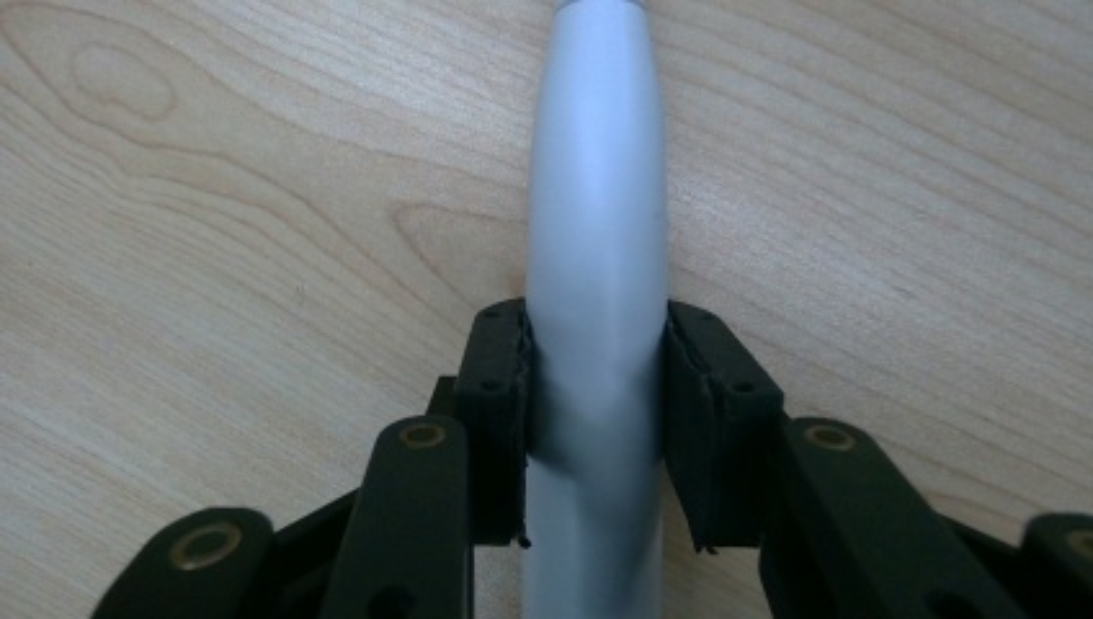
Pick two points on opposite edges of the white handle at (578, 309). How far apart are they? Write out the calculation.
Real size ≈ 2.2 cm
Opposite edges: (526, 308), (665, 311)
Size in the image = √((665 − 526)² + (311 − 308)²) = 139 px
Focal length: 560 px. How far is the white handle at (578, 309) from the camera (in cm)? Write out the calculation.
Distance = focal length × real size ÷ size in the image = 560 × 2.2 ÷ 139 = 8.9 cm
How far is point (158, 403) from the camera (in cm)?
12.0
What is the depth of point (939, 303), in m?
0.10
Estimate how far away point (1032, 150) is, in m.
0.10
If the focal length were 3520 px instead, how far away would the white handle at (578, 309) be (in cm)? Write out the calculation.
Distance = focal length × real size ÷ size in the image = 3520 × 2.2 ÷ 139 = 55.7 cm
